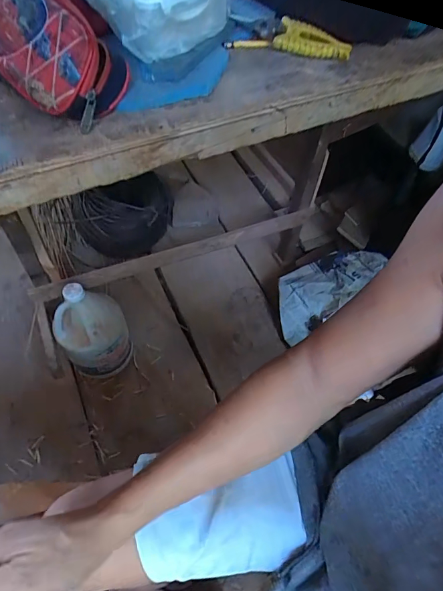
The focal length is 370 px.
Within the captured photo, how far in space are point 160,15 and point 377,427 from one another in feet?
1.52

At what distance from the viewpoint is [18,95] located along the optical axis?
1.325 ft

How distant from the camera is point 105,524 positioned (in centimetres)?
29.8

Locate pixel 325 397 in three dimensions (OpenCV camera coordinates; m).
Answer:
(0.100, 0.097, 0.357)

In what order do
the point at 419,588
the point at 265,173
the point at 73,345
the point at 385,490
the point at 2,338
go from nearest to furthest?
the point at 419,588
the point at 385,490
the point at 73,345
the point at 2,338
the point at 265,173

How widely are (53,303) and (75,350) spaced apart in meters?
0.12

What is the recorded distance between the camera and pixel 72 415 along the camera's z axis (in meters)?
0.87

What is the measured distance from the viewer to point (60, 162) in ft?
1.22

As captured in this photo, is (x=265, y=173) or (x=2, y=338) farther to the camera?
(x=265, y=173)

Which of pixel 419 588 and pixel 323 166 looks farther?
pixel 323 166

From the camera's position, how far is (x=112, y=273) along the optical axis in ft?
2.76

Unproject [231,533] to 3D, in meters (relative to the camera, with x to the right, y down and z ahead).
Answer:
(0.010, 0.239, 0.374)

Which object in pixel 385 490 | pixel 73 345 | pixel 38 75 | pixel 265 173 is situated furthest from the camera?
pixel 265 173

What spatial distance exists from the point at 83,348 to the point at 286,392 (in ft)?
1.93

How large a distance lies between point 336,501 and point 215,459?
0.418 ft

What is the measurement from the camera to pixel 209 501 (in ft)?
1.23

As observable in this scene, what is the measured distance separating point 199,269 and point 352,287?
41.5cm

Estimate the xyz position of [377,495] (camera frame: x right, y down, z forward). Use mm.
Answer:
(136, 175, 326)

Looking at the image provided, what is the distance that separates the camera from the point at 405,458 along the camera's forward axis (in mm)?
293

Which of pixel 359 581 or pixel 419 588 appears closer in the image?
pixel 419 588

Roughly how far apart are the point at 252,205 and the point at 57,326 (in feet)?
2.70

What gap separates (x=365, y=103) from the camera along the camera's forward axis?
19.85 inches

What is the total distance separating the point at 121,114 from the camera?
409 millimetres
